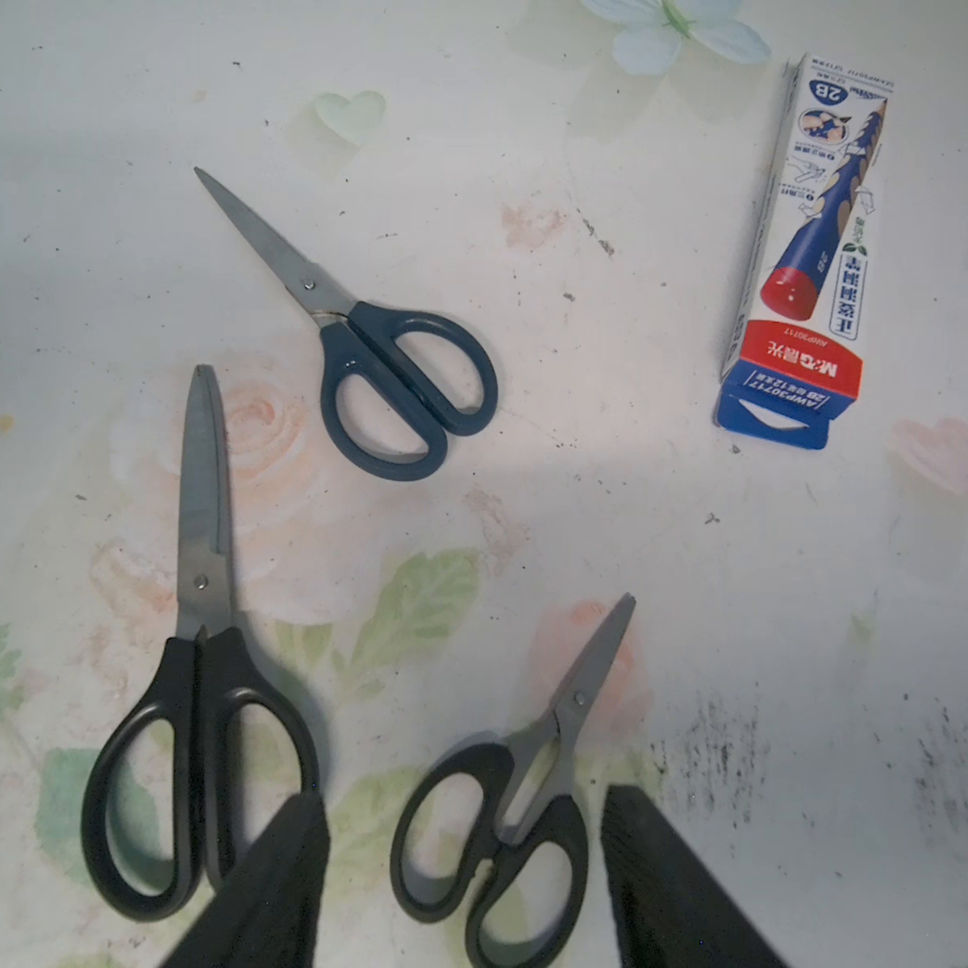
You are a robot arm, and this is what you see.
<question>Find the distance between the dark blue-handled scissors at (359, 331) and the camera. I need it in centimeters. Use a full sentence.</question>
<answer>The range from the camera to the dark blue-handled scissors at (359, 331) is 21.9 centimeters.</answer>
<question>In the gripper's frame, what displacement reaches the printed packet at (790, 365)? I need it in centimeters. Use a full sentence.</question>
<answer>The TCP reaches the printed packet at (790, 365) after a tool-frame translation of 13.4 centimeters right, 3.5 centimeters up and 15.1 centimeters forward.</answer>
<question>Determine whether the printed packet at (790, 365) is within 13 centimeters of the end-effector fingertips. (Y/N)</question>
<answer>N.</answer>
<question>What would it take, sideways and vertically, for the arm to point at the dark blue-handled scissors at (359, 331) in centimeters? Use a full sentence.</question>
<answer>You point straight at the dark blue-handled scissors at (359, 331) after moving 3.7 centimeters left and 4.5 centimeters up.</answer>
